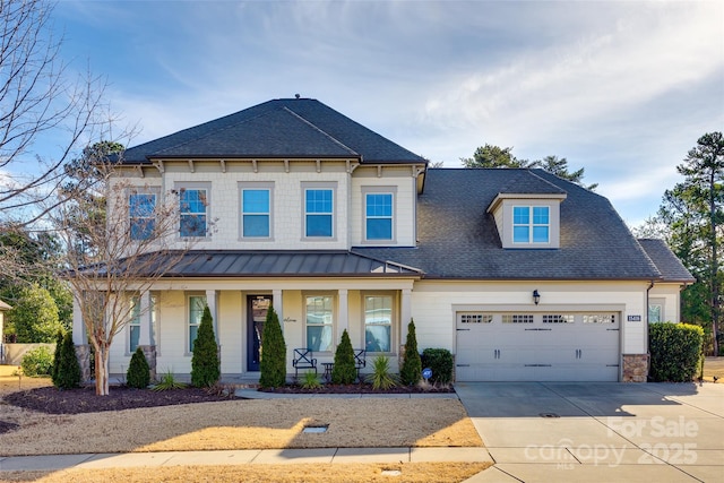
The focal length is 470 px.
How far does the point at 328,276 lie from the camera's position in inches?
485

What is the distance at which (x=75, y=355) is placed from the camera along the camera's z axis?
482 inches

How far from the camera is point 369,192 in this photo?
1438cm

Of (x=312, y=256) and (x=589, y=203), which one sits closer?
(x=312, y=256)

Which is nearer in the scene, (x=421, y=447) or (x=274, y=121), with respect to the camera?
(x=421, y=447)

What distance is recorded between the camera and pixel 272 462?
6680 millimetres

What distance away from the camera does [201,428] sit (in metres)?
8.42

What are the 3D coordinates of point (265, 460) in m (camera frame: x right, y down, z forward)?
(-1.40, 3.17, 6.73)

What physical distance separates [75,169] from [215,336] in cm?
672

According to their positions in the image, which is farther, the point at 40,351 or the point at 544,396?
the point at 40,351

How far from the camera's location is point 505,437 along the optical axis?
7848 millimetres

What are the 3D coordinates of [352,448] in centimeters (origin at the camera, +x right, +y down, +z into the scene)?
(-15, 322, 724)

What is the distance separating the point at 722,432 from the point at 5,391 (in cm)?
1624

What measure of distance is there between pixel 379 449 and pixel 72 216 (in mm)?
7827

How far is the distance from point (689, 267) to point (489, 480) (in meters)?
27.3

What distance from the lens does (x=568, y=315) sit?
13562 mm

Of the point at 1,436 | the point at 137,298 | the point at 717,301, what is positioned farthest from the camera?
the point at 717,301

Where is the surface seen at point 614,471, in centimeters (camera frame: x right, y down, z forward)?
(344, 312, 634)

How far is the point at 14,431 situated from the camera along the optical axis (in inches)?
335

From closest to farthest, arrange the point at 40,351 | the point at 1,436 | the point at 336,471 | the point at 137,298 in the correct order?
the point at 336,471
the point at 1,436
the point at 137,298
the point at 40,351

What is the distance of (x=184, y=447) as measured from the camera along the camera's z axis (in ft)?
24.2

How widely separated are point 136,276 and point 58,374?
335 cm

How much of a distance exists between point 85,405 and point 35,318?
15.1 meters
